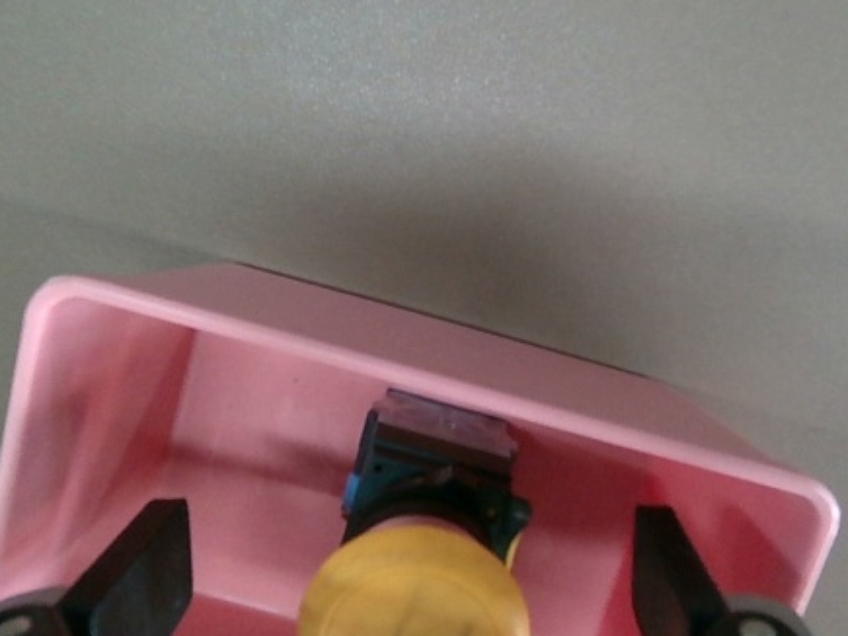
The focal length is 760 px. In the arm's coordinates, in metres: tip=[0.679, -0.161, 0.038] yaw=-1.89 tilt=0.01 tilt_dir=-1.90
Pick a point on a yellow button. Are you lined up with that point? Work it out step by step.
Yellow button: at (414, 617)
Going straight down, the gripper lands at: (419, 523)
Gap right in the picture ≈ 0.001 m
Gap up in the picture ≈ 0.007 m, after correcting for the viewing angle (in raw pixels, the point is below the landing spot)
Picture right, in the arm's axes = (cos(yaw), sin(yaw)) = (cos(-1.89), sin(-1.89)) = (-0.314, -0.949)
Picture up, in the arm's axes = (-sin(yaw), cos(yaw)) = (0.949, -0.314)
Move = gap right · picture right + gap up · picture up = 0.001 · (-0.314, -0.949) + 0.007 · (0.949, -0.314) = (0.006, -0.003) m
Target = tip + move = (0.679, -0.161) + (0.006, -0.003) = (0.685, -0.164) m
Length of the move = √(0.006² + (-0.003)²) = 0.007 m
Lined up (within 0.02 m)? 0.007 < 0.02, so yes
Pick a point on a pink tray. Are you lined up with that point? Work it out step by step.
Pink tray: at (219, 387)
Going straight down, the gripper lands at: (419, 523)
Gap right in the picture ≈ -0.053 m
Gap up in the picture ≈ 0.020 m
Picture right, in the arm's axes = (cos(yaw), sin(yaw)) = (cos(-1.89), sin(-1.89)) = (-0.314, -0.949)
Picture up, in the arm's axes = (-sin(yaw), cos(yaw)) = (0.949, -0.314)
Move = gap right · picture right + gap up · picture up = -0.053 · (-0.314, -0.949) + 0.020 · (0.949, -0.314) = (0.036, 0.044) m
Target = tip + move = (0.679, -0.161) + (0.036, 0.044) = (0.715, -0.117) m
Length of the move = √(0.036² + 0.044²) = 0.057 m
Lined up (within 0.02 m)? 0.057 ≥ 0.02, so no
